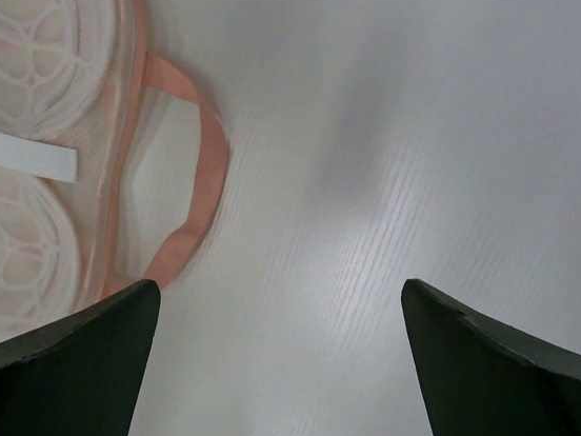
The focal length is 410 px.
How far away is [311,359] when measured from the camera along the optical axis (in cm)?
31.3

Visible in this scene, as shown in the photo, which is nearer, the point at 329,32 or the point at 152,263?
the point at 329,32

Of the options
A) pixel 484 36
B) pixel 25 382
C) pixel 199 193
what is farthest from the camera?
pixel 199 193

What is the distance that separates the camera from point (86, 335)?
95 millimetres

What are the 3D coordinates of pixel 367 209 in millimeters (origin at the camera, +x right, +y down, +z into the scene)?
(53, -6, 283)

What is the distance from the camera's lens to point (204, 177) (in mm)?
290

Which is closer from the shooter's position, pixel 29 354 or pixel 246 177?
pixel 29 354

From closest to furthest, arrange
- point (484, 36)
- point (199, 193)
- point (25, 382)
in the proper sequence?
point (25, 382) < point (484, 36) < point (199, 193)

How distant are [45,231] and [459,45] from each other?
31.1 cm

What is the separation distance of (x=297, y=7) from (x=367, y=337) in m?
0.230

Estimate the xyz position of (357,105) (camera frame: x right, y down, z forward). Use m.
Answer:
(0.043, -0.073, 0.270)

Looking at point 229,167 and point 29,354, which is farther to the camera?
point 229,167

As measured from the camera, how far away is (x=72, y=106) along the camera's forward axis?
280 millimetres

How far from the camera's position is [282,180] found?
28.5 cm

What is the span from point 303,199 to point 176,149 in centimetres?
9.5

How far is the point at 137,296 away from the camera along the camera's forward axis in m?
0.126

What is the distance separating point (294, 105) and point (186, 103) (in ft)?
0.239

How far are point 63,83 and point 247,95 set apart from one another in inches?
4.73

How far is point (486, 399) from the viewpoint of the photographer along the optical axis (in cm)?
8.8

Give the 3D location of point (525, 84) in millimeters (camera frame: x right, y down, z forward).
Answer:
(146, -83, 256)

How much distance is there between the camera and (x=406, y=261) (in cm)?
28.8

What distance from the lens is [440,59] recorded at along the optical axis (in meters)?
0.259

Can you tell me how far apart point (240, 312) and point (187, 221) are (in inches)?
3.09
